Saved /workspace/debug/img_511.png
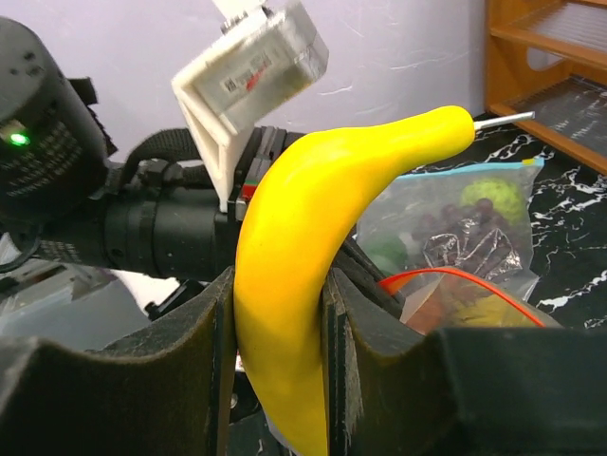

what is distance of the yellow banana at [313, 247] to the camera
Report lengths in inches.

4.4 inches

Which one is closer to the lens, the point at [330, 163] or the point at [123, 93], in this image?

the point at [330, 163]

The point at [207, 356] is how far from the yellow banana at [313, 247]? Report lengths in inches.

1.8 inches

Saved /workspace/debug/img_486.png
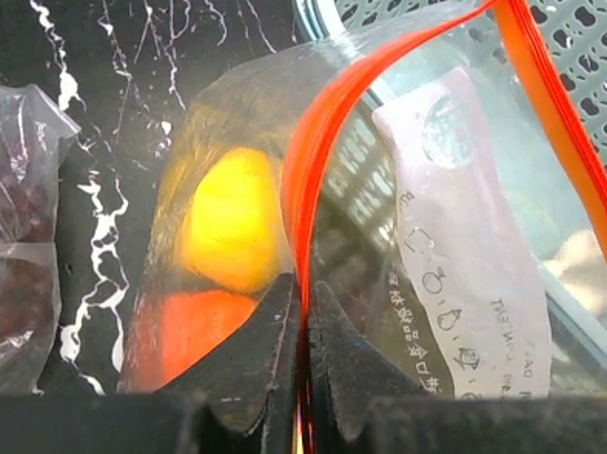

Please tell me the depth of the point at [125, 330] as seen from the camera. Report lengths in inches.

14.0 inches

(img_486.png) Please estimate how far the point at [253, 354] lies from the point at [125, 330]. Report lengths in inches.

11.1 inches

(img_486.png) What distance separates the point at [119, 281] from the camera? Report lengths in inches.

14.3 inches

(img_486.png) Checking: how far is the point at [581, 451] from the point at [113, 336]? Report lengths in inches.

13.8 inches

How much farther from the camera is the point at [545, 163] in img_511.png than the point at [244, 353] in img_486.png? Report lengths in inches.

18.5 inches

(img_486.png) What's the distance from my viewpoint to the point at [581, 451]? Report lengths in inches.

1.3 inches

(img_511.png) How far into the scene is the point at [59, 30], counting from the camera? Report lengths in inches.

18.9 inches

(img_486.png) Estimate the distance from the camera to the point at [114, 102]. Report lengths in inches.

15.4 inches

